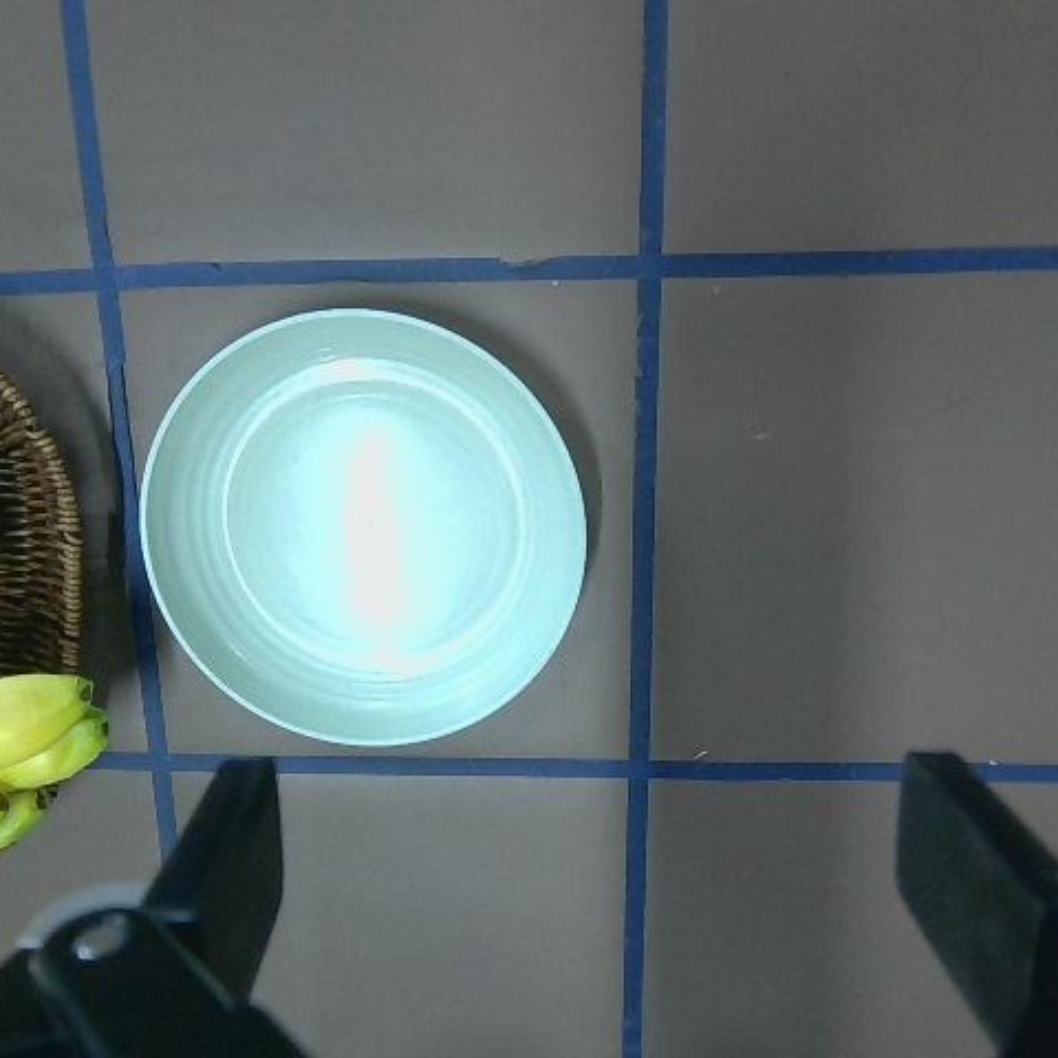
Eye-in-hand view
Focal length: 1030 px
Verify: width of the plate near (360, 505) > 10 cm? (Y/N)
Y

